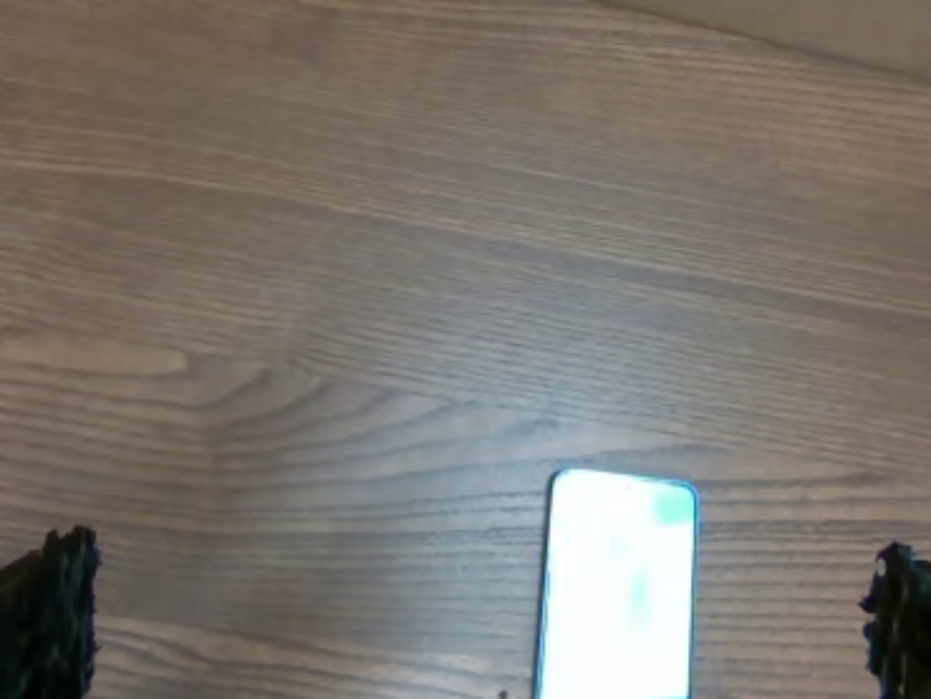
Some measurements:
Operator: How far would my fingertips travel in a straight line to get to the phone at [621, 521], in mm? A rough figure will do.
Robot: 323
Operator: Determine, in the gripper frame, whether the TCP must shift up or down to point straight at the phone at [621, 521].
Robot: down
